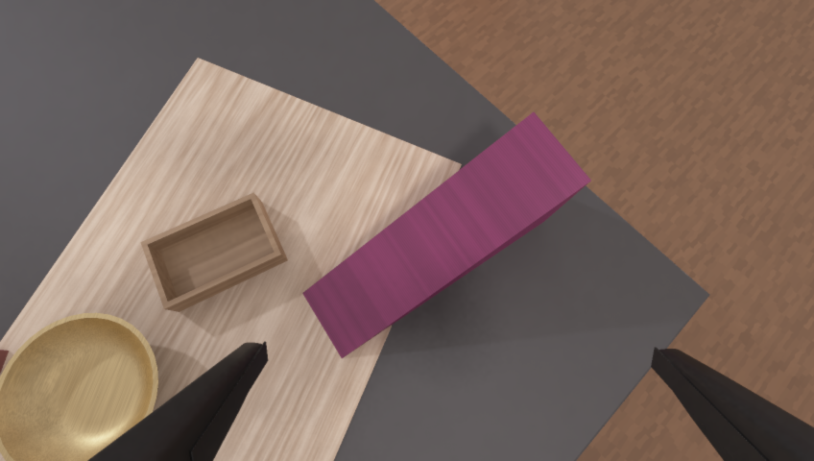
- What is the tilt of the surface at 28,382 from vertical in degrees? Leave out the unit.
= 40
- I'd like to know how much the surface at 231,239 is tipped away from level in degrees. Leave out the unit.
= 0
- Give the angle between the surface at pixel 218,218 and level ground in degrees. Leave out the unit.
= 87
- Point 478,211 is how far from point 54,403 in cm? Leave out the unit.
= 29
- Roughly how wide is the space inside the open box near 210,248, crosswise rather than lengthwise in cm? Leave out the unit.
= 4
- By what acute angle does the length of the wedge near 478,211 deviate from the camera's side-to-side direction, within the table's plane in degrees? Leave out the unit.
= 34
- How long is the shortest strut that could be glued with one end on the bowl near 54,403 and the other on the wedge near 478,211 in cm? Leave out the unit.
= 9
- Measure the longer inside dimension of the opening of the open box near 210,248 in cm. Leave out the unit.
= 7
